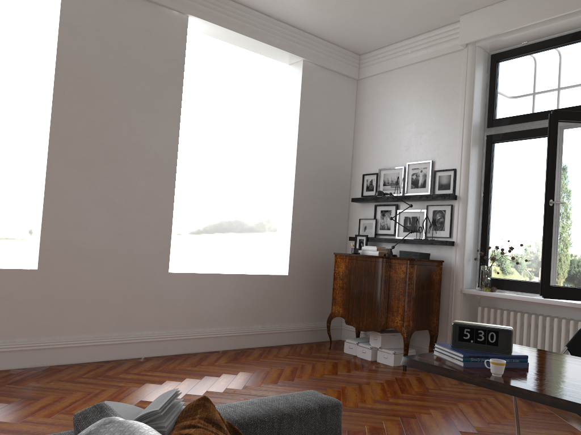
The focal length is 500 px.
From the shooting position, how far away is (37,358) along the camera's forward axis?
4530 millimetres

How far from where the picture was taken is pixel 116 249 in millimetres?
4978

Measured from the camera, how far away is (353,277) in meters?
5.93

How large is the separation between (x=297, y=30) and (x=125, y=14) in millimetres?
2210

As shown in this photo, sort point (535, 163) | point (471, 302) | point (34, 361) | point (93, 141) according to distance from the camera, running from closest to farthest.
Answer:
point (34, 361) → point (93, 141) → point (535, 163) → point (471, 302)

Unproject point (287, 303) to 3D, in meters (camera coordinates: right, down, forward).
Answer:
(-0.03, 0.95, 6.37)

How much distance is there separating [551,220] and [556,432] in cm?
188

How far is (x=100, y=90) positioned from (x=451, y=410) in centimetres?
430

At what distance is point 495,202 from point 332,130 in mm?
2332

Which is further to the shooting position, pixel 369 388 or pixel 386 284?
pixel 386 284

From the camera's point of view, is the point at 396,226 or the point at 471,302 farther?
the point at 396,226

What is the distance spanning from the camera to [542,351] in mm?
2829

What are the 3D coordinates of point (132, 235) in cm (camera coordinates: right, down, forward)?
(-160, 7, 508)

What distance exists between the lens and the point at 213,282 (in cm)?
569

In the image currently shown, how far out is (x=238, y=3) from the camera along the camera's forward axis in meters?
5.79

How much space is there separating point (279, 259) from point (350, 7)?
314cm

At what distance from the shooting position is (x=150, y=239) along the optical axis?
5.21 meters

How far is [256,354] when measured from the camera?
5.68 metres

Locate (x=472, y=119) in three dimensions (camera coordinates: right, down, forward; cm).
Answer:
(205, -123, 566)

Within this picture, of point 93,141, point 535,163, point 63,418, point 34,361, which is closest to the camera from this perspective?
point 63,418

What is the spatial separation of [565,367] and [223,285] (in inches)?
155

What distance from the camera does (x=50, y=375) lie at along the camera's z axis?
14.1 ft

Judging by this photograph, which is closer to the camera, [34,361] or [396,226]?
[34,361]
